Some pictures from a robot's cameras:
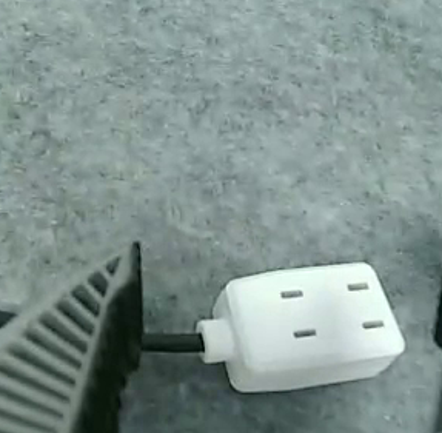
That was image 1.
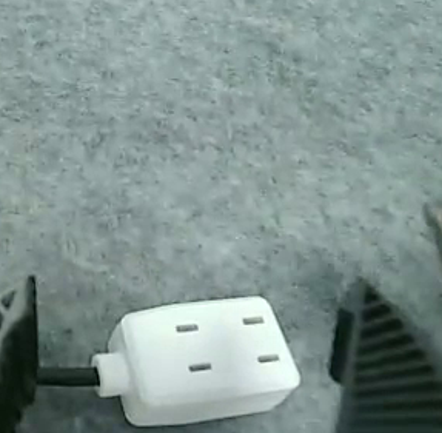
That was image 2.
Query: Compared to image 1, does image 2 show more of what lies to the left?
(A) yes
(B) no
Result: B
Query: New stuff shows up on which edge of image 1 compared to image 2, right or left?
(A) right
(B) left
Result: B
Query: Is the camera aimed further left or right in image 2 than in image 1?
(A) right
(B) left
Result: A
